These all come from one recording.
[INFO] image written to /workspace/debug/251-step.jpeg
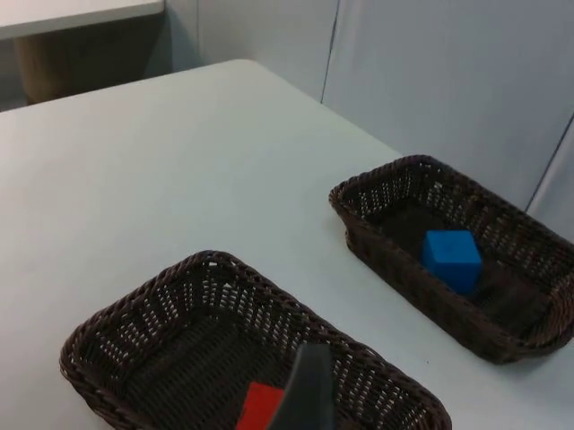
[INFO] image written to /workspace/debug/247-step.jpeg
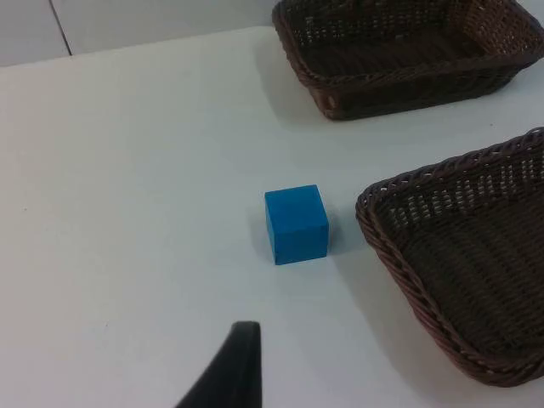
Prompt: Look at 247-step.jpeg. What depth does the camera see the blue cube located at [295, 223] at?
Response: 44.7 cm

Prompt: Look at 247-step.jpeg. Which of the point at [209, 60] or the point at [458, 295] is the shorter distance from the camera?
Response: the point at [458, 295]

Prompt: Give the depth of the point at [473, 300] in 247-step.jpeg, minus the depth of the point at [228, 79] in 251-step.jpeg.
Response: -56.3 cm

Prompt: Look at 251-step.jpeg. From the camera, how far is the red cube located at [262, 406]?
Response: 43.1 cm

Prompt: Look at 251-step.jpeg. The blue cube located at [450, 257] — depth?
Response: 58.5 cm

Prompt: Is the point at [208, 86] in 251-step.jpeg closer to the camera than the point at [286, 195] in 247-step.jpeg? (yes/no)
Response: no

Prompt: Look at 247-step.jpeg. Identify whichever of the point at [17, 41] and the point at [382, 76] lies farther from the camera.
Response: the point at [17, 41]

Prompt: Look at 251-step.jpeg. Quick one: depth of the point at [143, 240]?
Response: 65.0 cm

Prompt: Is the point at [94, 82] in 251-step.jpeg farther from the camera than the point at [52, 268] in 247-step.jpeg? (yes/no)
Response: yes

